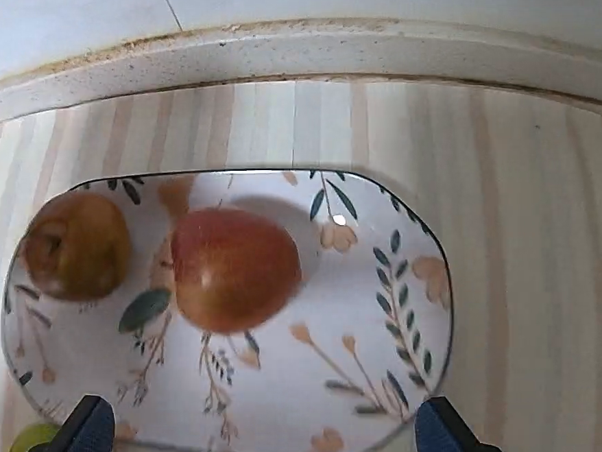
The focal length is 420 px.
I need the width of the brownish apple at pixel (237, 264). (Unit: cm) Leave out the unit.
=> 5.9
Which of the floral oval plate and the brownish apple at pixel (237, 264) is at the front, depth-wise?
=> brownish apple
